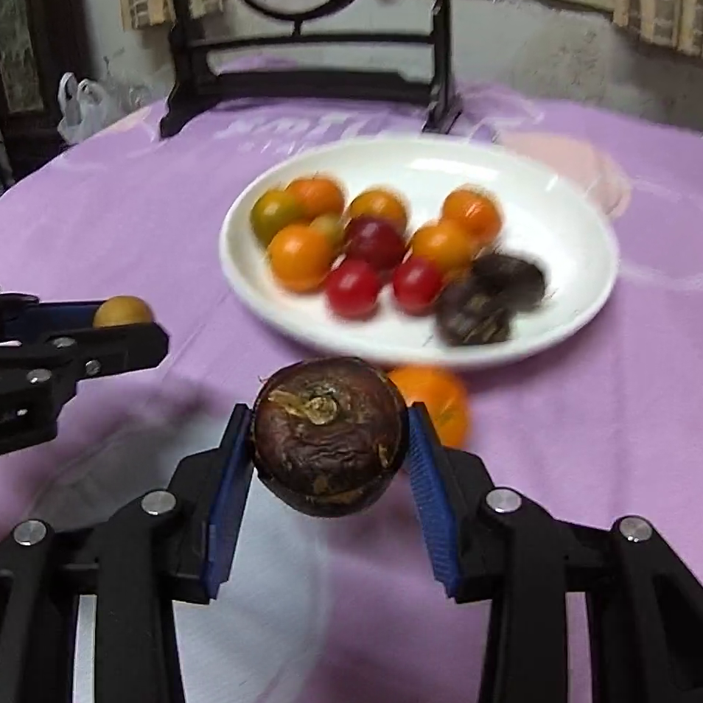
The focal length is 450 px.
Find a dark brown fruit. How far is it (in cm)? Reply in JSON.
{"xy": [329, 420], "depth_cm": 10.4}
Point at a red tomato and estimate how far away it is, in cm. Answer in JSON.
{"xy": [353, 284], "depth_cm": 23.8}
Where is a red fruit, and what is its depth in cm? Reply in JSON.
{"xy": [373, 241], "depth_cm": 25.4}
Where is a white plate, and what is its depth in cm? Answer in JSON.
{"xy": [553, 224], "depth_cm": 29.6}
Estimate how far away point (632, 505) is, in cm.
15.5
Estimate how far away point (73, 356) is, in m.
0.122
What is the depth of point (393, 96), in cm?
46.0
